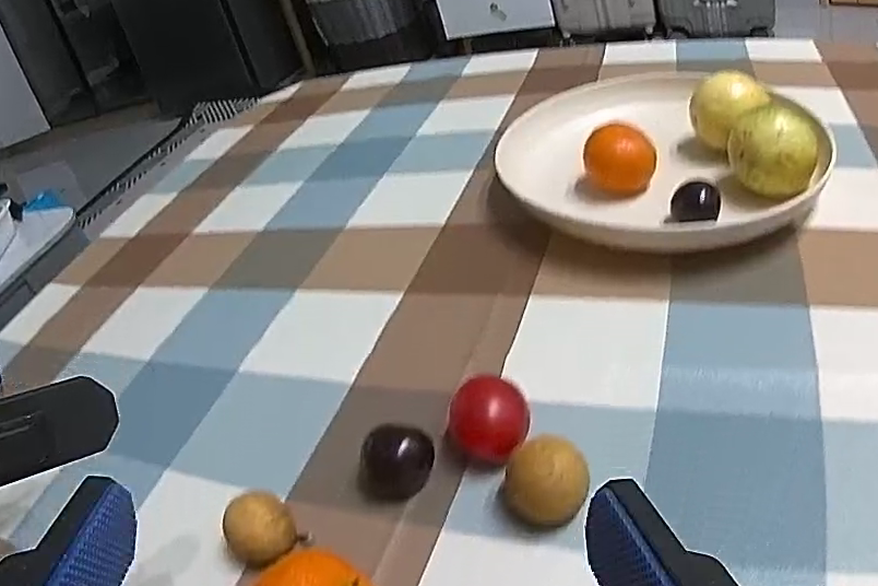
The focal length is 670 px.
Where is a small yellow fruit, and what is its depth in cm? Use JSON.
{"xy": [260, 526], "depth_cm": 21.7}
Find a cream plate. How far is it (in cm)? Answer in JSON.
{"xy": [538, 161], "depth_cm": 38.2}
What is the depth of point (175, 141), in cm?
218.9
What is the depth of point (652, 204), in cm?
32.4
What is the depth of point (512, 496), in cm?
20.4
